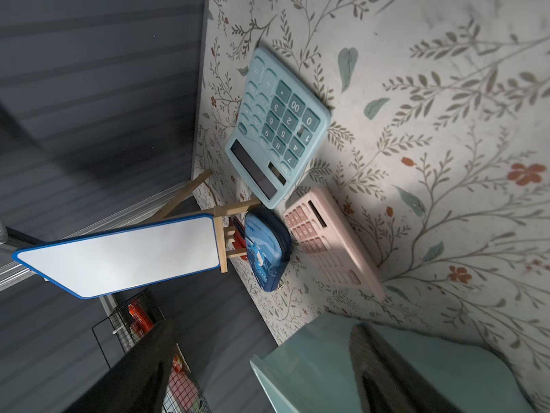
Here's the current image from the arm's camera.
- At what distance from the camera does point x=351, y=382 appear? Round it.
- About 24cm from the camera.
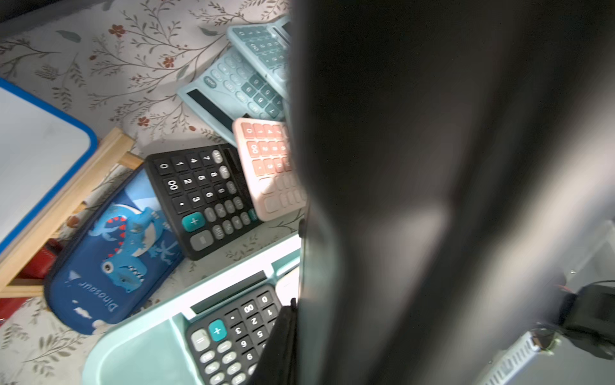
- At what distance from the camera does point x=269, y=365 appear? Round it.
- About 6cm from the camera.
